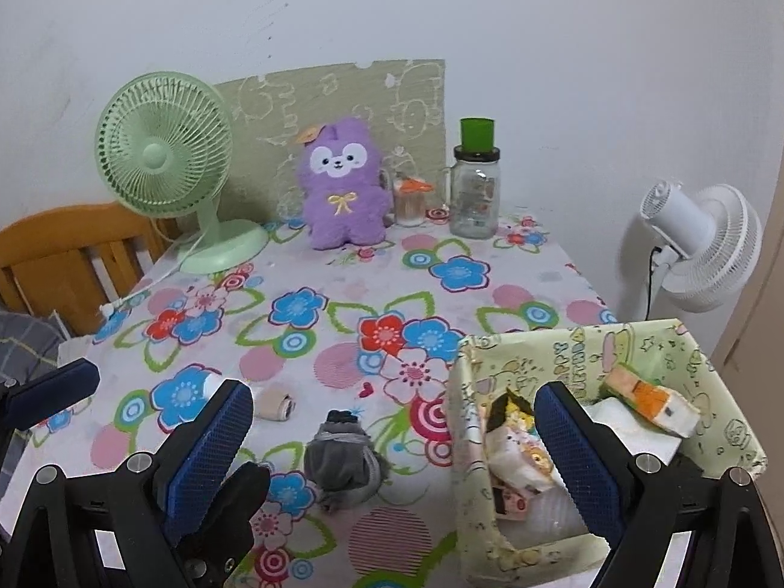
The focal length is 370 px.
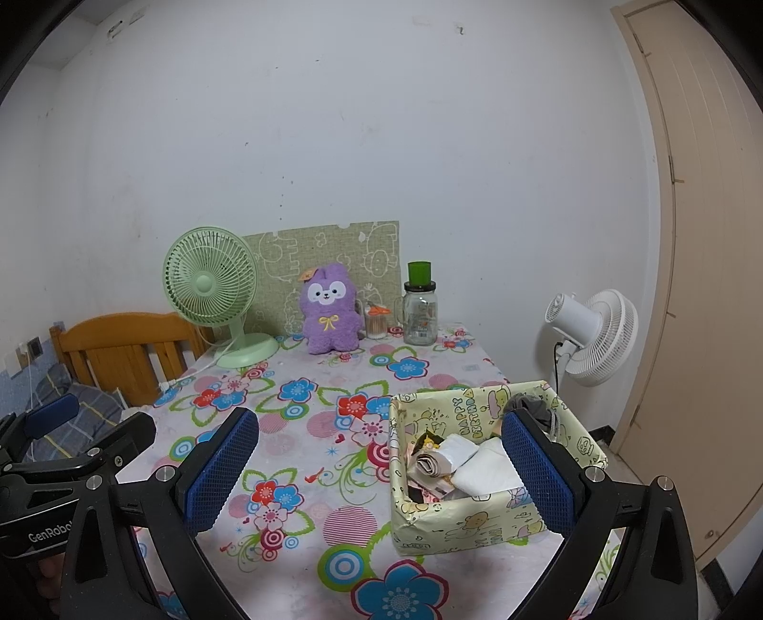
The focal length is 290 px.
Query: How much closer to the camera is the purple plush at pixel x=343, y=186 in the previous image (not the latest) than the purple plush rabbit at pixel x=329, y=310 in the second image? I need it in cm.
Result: 11.0 cm
